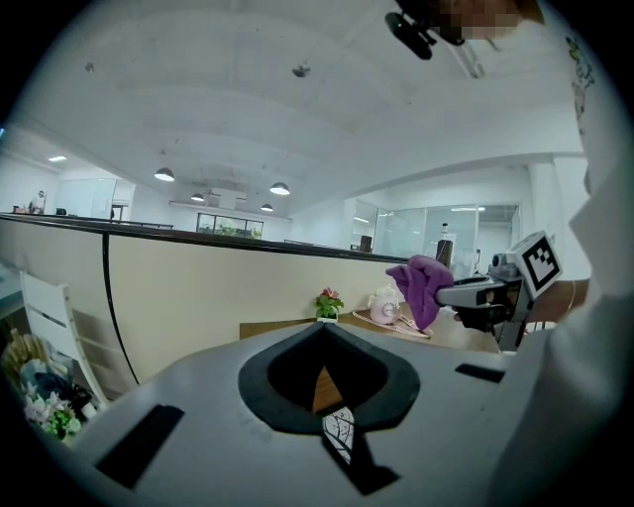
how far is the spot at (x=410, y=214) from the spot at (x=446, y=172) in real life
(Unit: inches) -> 105.1 inches
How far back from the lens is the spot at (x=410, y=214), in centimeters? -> 391.1 centimeters
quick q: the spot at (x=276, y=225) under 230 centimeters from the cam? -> no
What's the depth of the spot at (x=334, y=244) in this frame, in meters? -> 4.018 meters
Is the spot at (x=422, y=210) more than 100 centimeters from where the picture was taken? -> yes
